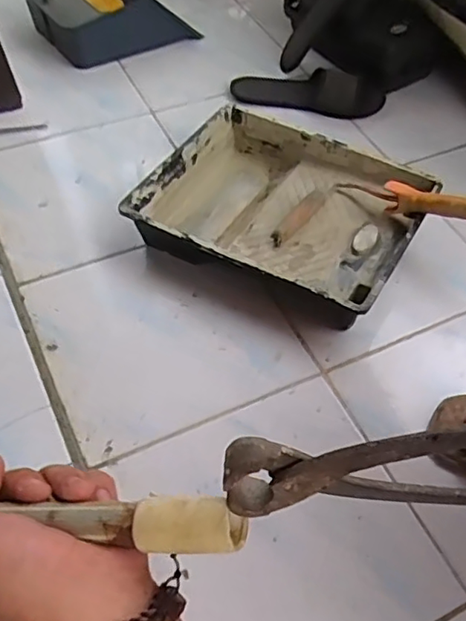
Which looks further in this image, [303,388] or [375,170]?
[375,170]

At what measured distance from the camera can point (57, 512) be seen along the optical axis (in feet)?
0.83

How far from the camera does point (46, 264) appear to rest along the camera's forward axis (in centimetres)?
83.2

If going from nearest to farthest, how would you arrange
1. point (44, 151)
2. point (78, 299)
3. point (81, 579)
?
point (81, 579) < point (78, 299) < point (44, 151)

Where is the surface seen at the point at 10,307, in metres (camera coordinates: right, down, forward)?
(-0.268, 0.004, 0.744)

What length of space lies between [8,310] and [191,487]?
0.33 metres

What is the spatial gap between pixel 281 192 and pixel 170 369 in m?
0.33

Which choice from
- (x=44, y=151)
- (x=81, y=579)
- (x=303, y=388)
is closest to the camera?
(x=81, y=579)

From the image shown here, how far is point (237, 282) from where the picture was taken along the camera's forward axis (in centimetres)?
77.3

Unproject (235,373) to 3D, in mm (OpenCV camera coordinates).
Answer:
(6, 80, 691)

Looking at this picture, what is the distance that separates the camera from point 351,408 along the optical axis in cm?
65.6

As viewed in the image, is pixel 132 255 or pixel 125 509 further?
pixel 132 255

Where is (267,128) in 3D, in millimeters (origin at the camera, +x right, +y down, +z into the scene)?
(58, -266, 907)

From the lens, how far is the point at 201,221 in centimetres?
86.1

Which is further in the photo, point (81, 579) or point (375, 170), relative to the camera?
point (375, 170)

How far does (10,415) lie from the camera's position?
640 millimetres

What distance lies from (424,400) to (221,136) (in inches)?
20.31

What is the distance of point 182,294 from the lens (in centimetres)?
77.0

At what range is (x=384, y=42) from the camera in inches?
42.37

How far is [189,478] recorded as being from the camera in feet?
1.97

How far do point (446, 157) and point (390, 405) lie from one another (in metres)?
0.49

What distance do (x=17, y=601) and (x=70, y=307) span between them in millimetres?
582

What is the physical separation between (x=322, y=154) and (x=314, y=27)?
357mm
